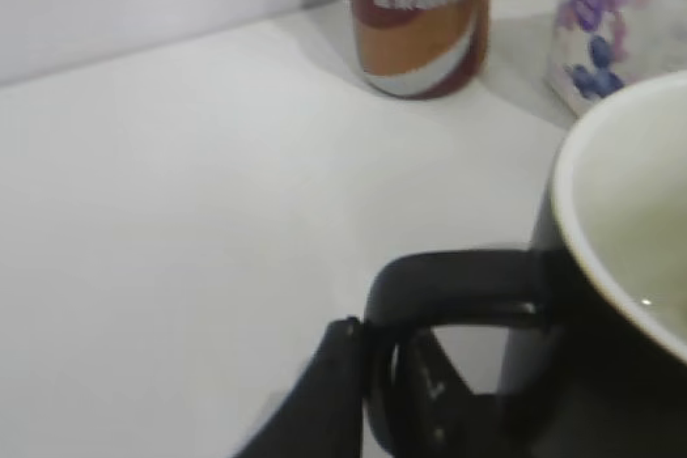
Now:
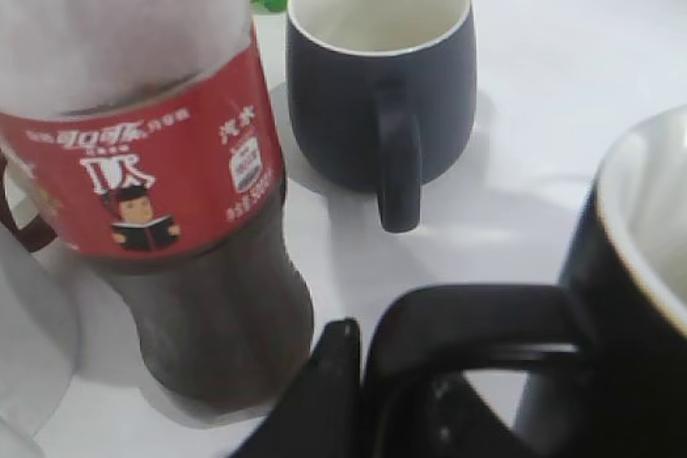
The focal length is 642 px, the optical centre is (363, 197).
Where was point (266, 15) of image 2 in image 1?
out of view
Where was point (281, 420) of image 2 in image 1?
on the gripper
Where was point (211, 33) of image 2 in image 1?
out of view
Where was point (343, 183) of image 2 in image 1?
out of view
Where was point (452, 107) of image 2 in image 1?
out of view
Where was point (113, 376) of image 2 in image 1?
out of view
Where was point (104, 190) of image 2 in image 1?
out of view
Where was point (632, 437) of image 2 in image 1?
on the gripper
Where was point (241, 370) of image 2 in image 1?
out of view
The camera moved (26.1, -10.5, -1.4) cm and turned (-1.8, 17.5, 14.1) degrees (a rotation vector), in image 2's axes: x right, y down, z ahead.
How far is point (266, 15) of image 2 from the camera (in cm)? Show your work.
Match in image 1: out of view, so can't triangulate
Depth ≈ 42.4 cm
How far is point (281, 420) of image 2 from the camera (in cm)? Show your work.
Match in image 1: it moves with the camera, so can't triangulate
Depth ≈ 8.3 cm
